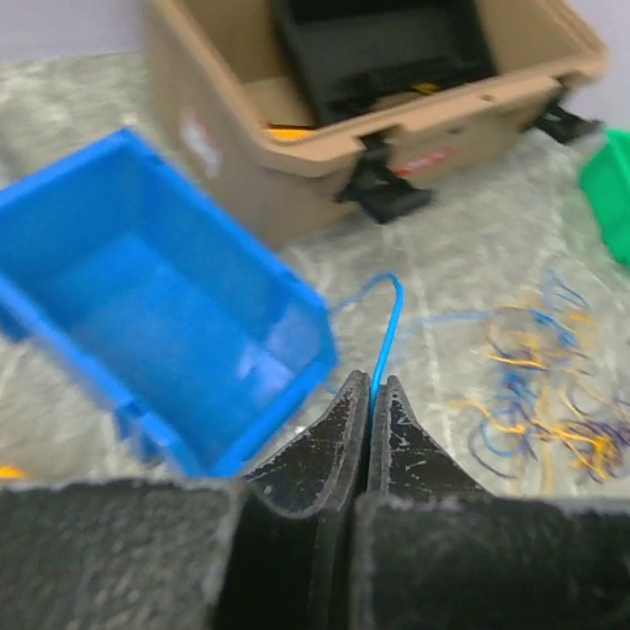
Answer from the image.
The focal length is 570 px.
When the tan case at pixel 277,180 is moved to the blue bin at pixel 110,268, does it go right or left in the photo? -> Left
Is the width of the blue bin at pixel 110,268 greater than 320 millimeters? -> No
